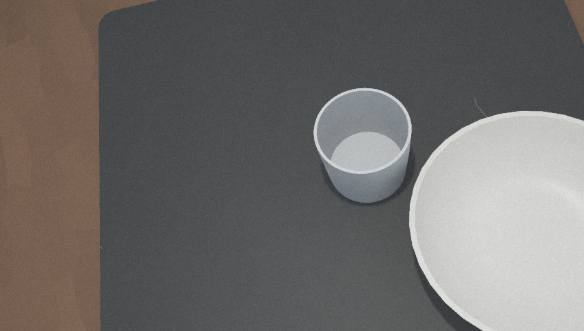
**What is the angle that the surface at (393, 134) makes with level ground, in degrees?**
85

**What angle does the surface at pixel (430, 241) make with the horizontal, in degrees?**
52

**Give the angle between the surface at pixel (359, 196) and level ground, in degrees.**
85

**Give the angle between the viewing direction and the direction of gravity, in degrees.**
28

